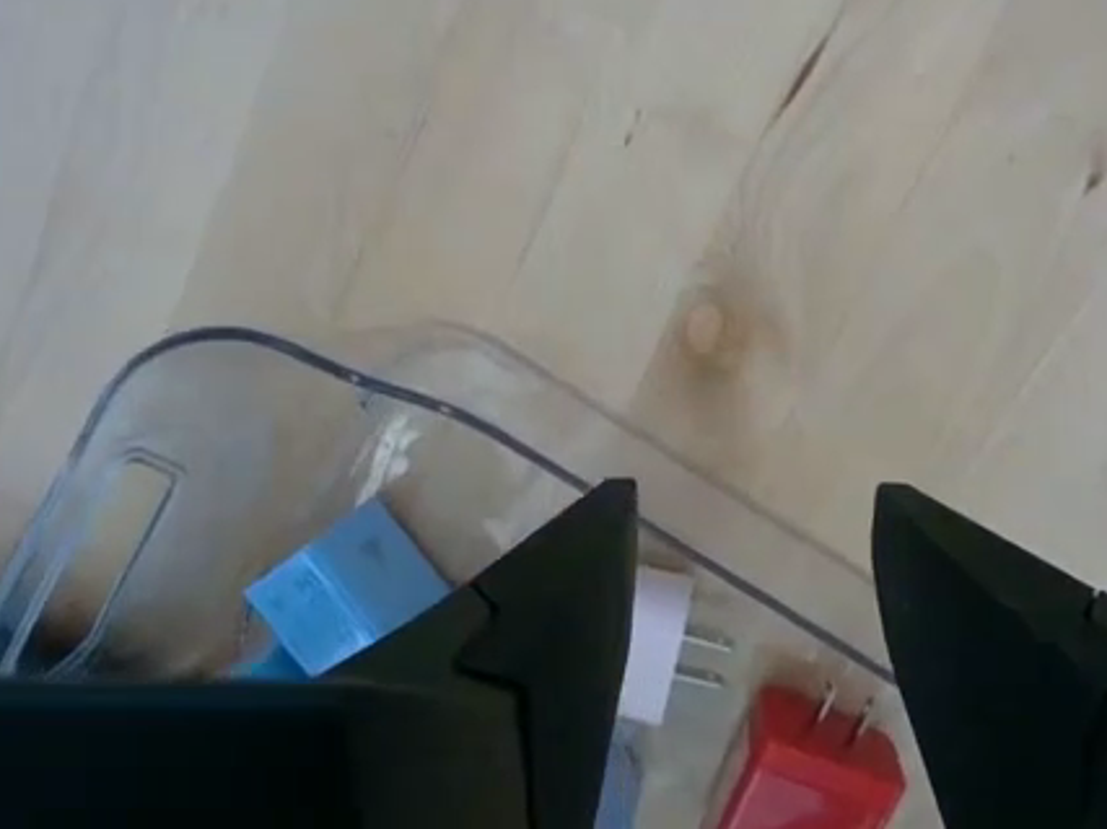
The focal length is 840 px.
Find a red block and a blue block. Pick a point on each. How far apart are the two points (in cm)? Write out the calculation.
Red block: pixel (820, 765), depth ≈ 24.3 cm
Blue block: pixel (343, 597), depth ≈ 22.5 cm
Gap in the image plane ≈ 14.2 cm
Depth gap = 24.3 − 22.5 = 1.8 cm
Straight-line distance = √(gap in the image plane² + depth gap²) = √(14.2² + 1.8²) = 14.3 cm
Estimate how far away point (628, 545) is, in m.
0.090
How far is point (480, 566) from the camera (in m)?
0.270
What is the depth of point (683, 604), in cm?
24.2
